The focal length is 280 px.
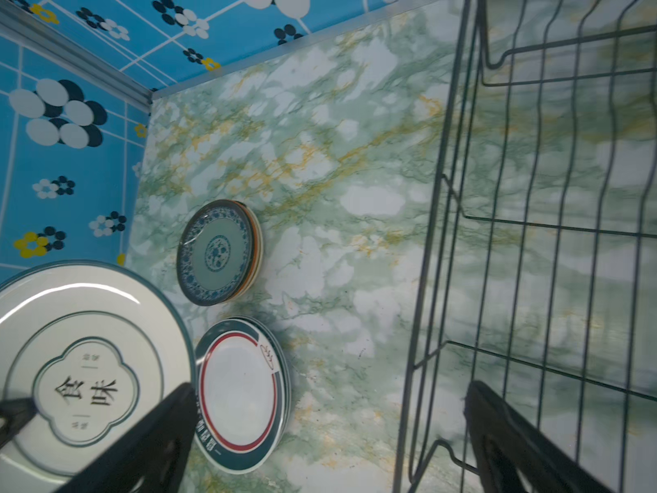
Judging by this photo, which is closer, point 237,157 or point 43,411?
point 43,411

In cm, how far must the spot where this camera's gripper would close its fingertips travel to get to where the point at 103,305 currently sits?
23.6

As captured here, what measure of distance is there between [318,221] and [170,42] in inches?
18.11

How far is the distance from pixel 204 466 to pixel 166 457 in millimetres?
428

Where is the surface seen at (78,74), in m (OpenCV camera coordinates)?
(-0.529, -0.338, 0.564)

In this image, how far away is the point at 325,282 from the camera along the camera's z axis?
1.193ft

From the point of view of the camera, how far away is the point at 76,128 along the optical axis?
56.8 cm

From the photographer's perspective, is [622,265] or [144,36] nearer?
[622,265]

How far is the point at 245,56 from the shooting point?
0.517 meters

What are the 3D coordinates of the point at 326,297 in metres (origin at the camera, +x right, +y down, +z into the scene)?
(-0.002, 0.061, 0.360)

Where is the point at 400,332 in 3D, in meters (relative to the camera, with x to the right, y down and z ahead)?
(0.082, 0.090, 0.315)

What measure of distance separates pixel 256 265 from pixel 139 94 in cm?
58.3

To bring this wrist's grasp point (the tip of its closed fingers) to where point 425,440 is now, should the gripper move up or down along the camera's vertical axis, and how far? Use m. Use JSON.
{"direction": "down", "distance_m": 0.137}

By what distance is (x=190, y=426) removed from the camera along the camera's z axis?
0.090 m

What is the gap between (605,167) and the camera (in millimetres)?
254

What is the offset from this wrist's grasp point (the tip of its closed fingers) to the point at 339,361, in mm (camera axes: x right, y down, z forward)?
(15, 82, 244)

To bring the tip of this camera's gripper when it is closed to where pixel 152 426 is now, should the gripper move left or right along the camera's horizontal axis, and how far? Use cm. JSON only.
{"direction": "left", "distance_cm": 4.9}

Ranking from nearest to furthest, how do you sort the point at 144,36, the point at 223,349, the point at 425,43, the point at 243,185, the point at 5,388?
the point at 5,388 < the point at 425,43 < the point at 223,349 < the point at 243,185 < the point at 144,36

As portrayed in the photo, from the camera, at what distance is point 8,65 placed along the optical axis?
1.568 feet

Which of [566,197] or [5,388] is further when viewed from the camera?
[566,197]

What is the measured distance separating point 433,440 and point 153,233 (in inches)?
22.18

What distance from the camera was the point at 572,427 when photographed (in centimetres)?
24.3

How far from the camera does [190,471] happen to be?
415mm

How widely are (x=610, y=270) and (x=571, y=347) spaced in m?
0.071

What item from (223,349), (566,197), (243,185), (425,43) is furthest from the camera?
(243,185)

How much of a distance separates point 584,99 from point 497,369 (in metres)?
0.258

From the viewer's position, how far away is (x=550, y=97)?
0.282 m
